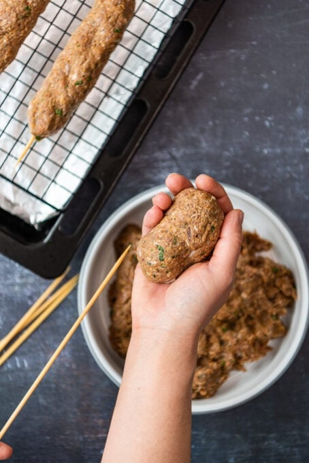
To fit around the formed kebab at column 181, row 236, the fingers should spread 4.8 centimetres.
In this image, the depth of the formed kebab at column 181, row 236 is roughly 69.6 centimetres.
